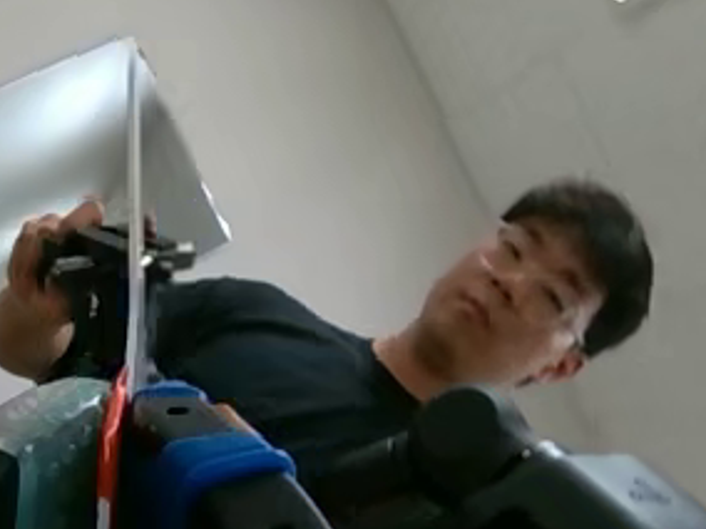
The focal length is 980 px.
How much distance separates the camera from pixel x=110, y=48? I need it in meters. 2.59 meters
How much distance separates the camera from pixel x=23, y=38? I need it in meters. 2.48 meters
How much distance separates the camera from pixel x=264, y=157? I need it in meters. 2.70 meters
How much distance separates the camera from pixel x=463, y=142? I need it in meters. 2.74 meters
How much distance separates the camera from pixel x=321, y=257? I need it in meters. 2.74 meters
